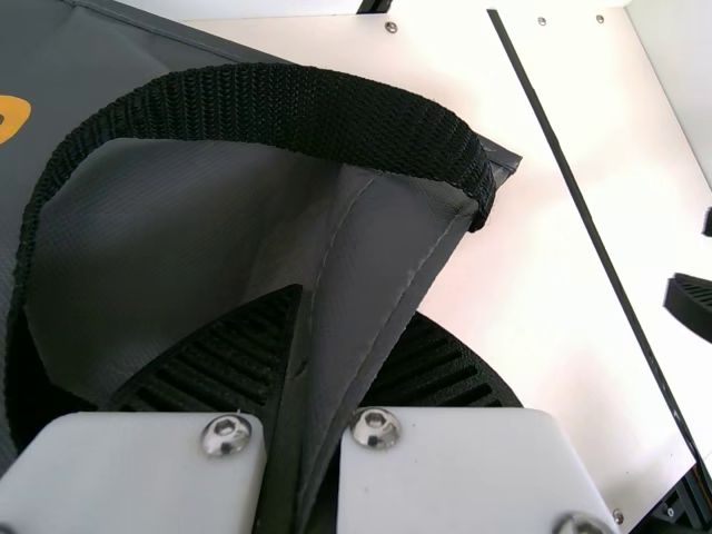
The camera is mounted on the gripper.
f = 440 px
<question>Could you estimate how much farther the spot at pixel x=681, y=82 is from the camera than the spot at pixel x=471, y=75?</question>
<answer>0.154 m</answer>
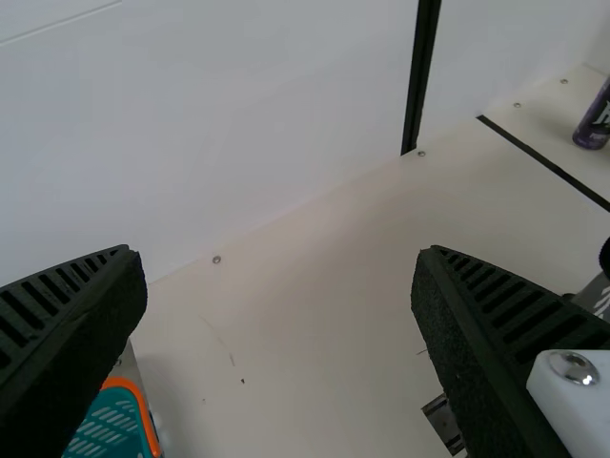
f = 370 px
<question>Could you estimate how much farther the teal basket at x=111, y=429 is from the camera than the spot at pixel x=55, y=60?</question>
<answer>0.209 m</answer>
